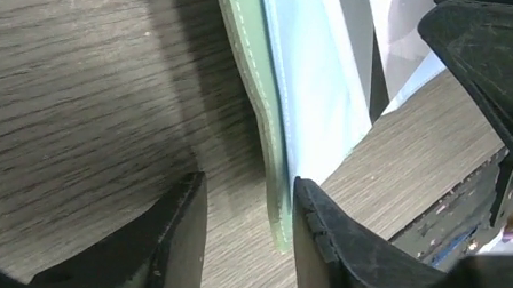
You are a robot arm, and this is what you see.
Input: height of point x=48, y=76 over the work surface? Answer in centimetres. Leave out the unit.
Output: 0
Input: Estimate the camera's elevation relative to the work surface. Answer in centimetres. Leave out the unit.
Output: 10
